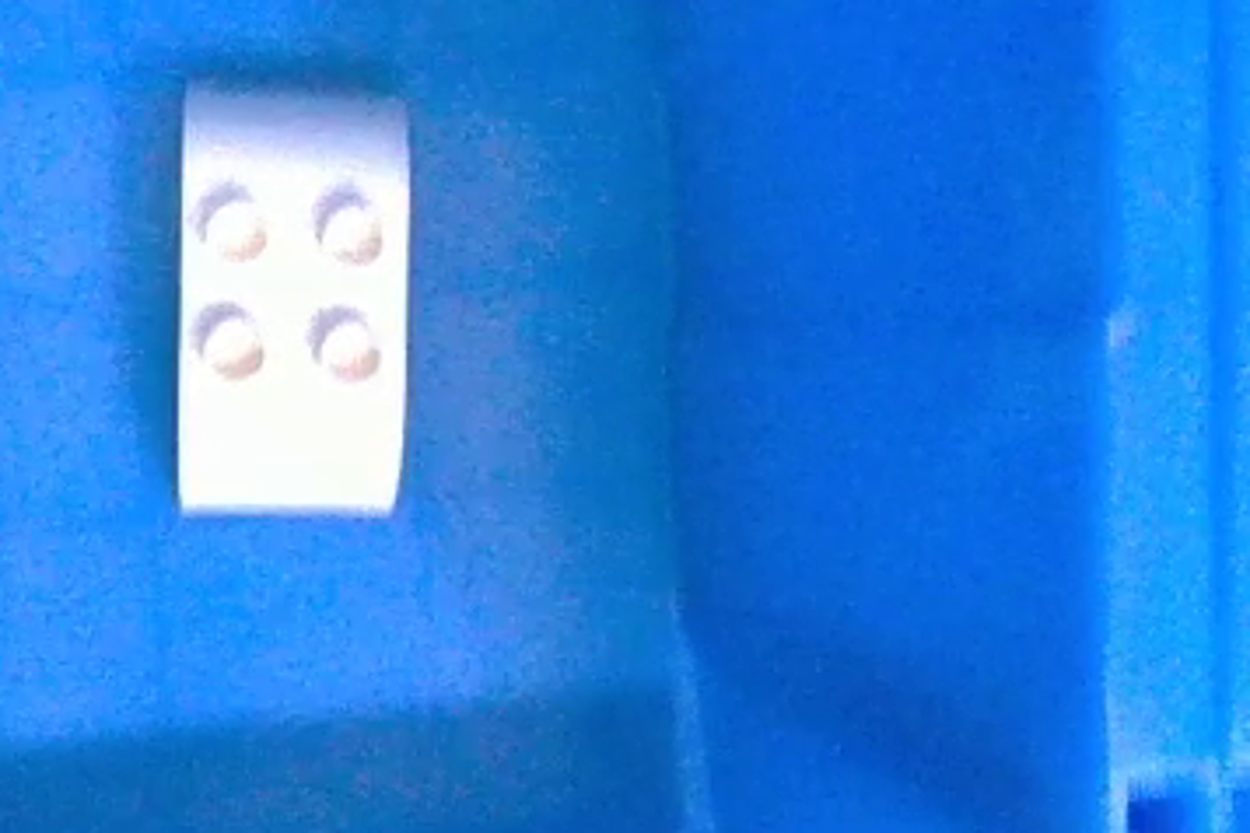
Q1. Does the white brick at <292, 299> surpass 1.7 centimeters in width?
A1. yep

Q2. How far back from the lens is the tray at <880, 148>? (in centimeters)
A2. 14.9

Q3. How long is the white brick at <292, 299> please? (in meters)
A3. 0.061

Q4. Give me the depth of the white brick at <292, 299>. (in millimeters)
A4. 190

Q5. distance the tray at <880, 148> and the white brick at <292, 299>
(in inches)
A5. 3.2

